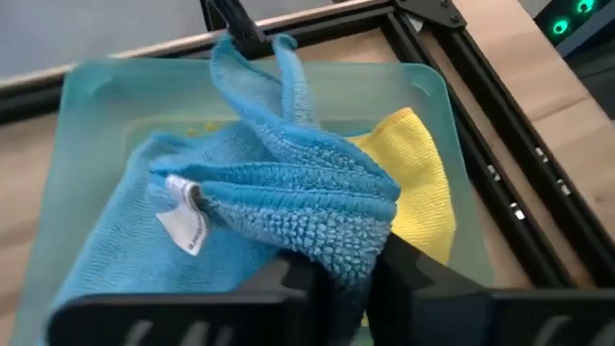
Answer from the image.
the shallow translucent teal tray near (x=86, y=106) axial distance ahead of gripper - 0.152m
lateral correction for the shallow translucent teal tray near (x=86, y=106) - Left
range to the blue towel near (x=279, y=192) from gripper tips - 0.034m
